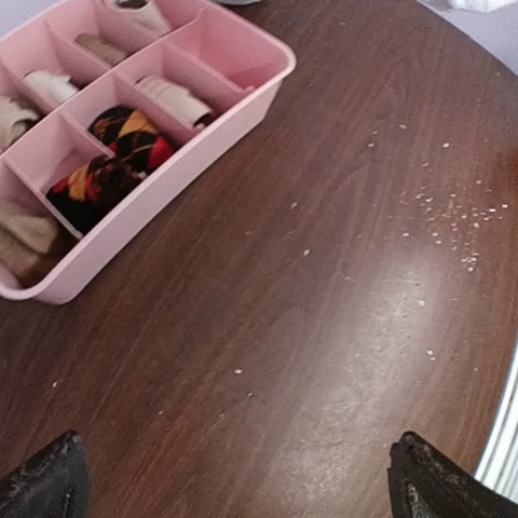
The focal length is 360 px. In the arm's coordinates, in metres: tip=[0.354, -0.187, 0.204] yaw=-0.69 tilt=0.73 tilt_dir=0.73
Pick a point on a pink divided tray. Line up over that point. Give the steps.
Pink divided tray: at (216, 54)
Going straight down, the gripper lands at: (206, 407)
Error right in the picture ≈ -0.004 m
Error up in the picture ≈ 0.339 m
Picture right, in the arm's axes = (cos(yaw), sin(yaw)) = (cos(-0.69), sin(-0.69)) = (0.771, -0.637)
Picture up, in the arm's axes = (-sin(yaw), cos(yaw)) = (0.637, 0.771)
Move = error right × picture right + error up × picture up = -0.004 × (0.771, -0.637) + 0.339 × (0.637, 0.771) = (0.213, 0.264) m
Goal = tip + move = (0.354, -0.187) + (0.213, 0.264) = (0.567, 0.077) m
Length of the move = √(0.213² + 0.264²) = 0.339 m
Lined up to begin with (within 0.02 m)? 0.339 ≥ 0.02, so no
